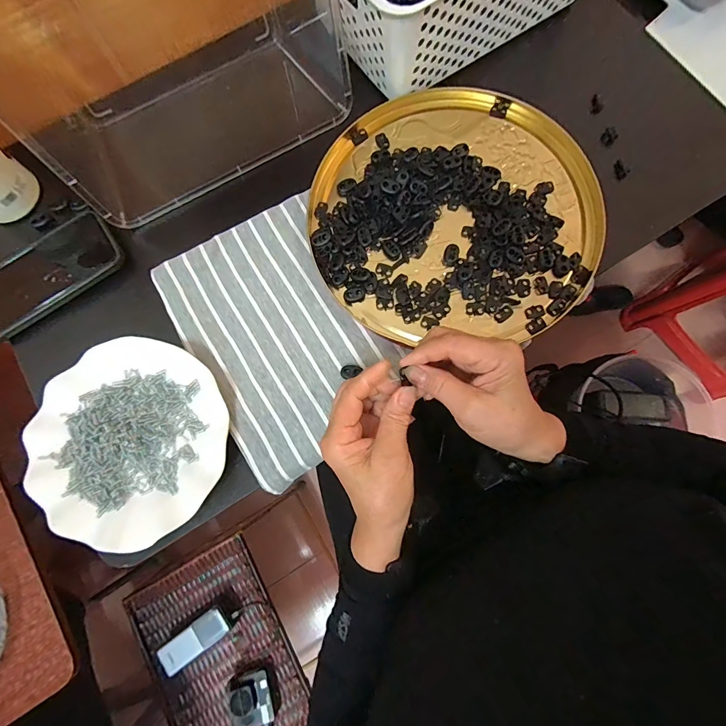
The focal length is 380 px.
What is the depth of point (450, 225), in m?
0.39
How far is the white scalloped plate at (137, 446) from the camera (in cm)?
35.9
